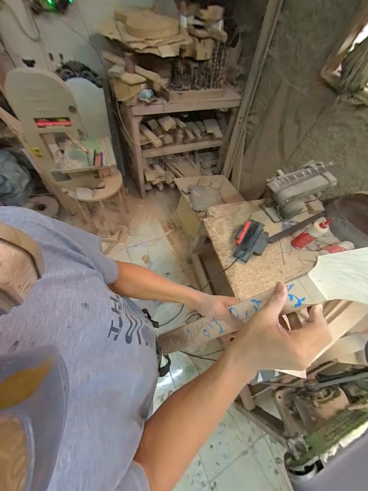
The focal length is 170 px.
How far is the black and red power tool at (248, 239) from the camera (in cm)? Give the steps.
Edge pixels: (246, 221), (246, 263)
Actual size across the view ~ 20.4 cm
Apparent size = 263 - 221 = 42 px
Depth = focal length * actual size / apparent size = 170 * 20.4 / 42 = 82.6 cm
